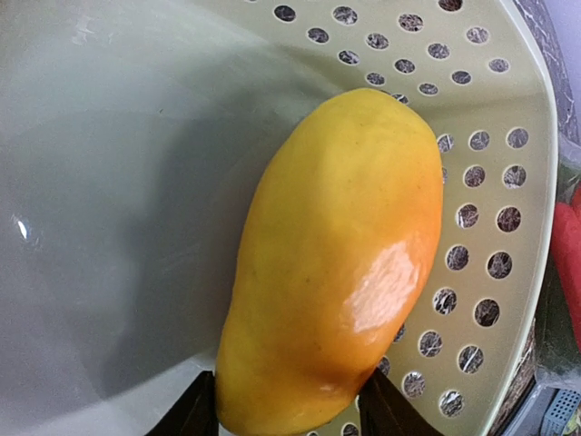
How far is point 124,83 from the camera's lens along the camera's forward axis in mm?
88

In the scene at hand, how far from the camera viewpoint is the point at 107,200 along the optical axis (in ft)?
0.293

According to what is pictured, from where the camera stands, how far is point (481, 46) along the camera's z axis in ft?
0.241

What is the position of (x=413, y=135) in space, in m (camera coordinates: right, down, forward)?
(0.032, -0.021, 0.070)

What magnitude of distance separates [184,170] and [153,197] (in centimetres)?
1.4

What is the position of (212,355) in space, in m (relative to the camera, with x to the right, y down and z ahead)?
(-0.027, 0.052, 0.110)

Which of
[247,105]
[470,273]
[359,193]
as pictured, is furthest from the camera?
[247,105]

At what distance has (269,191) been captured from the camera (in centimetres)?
7.2

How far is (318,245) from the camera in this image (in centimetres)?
6.3

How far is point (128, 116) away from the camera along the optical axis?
0.090m

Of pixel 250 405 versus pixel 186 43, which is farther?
pixel 186 43

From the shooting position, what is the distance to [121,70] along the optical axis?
0.285 feet

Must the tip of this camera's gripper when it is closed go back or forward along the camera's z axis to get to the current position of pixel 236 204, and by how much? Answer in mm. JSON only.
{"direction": "forward", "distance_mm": 18}

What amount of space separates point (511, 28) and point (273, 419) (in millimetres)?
126

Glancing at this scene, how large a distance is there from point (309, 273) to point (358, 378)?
0.104ft

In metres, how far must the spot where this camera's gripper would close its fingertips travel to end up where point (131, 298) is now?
0.060

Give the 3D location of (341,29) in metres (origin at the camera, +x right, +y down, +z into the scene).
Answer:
(0.020, -0.064, 0.091)

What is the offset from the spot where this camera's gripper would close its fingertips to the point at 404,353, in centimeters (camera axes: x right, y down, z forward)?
(4.0, -0.7, 0.4)

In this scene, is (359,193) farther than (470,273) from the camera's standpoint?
No

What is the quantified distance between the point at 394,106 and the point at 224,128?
5.9 cm

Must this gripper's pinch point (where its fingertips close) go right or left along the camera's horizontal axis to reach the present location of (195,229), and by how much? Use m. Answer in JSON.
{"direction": "left", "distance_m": 0.032}

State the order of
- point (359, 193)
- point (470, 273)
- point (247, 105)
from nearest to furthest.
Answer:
point (359, 193)
point (470, 273)
point (247, 105)

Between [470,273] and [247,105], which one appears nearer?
[470,273]

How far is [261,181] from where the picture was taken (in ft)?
0.250

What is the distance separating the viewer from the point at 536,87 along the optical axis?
0.243ft

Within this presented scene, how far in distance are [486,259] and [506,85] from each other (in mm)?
60

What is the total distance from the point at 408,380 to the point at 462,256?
46 mm
